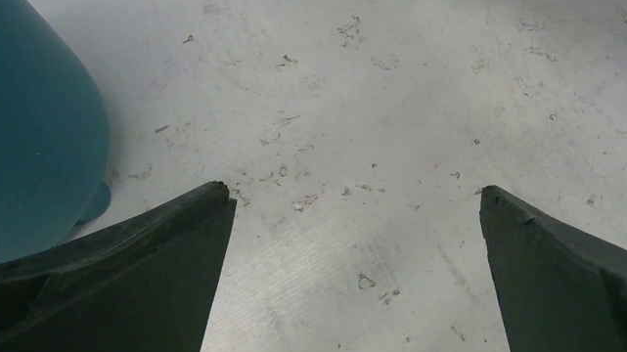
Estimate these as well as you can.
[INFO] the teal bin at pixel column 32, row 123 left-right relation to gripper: left
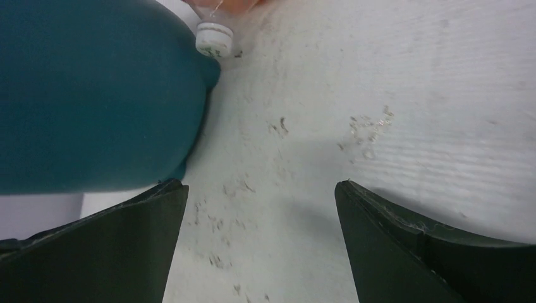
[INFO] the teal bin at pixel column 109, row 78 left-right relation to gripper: left
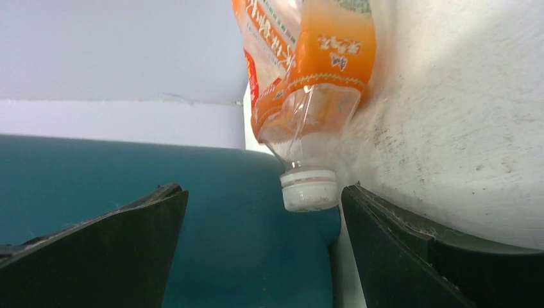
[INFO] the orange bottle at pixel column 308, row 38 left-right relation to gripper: right
